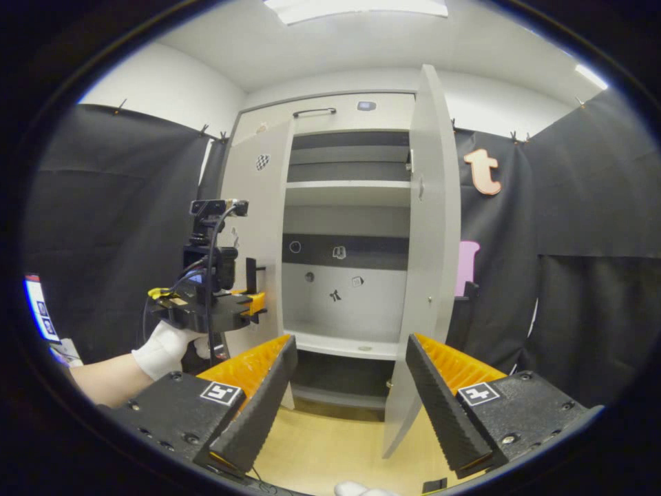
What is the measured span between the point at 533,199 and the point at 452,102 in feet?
2.74

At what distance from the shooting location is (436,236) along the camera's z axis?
0.715 ft

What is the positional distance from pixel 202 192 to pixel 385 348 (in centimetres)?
121.0

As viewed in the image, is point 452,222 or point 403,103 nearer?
point 452,222

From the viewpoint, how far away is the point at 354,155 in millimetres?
651

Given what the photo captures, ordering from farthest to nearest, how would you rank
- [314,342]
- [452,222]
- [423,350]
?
[314,342] > [452,222] > [423,350]

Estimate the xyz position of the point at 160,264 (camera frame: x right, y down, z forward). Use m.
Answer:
(-0.863, 0.088, 0.868)

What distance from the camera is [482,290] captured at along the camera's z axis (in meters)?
0.85

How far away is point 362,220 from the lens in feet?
2.54

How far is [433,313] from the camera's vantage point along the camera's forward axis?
203mm

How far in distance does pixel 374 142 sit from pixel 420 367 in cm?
58.4

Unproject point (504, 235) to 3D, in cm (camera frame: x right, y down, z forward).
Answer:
(83.2, -7.7, 82.1)

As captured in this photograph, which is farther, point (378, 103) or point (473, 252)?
point (473, 252)

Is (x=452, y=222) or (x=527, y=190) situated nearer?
(x=452, y=222)

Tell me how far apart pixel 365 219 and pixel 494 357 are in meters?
1.09

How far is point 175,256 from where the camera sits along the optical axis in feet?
3.07

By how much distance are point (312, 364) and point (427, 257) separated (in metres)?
0.68

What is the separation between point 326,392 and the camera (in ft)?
1.90

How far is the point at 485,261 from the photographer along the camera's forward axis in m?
0.84

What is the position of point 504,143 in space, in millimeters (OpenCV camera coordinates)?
(957, -687, 816)

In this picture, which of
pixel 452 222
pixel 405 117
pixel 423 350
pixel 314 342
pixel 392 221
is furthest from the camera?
pixel 392 221

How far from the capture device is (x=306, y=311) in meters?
0.86

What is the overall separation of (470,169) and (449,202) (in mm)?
985
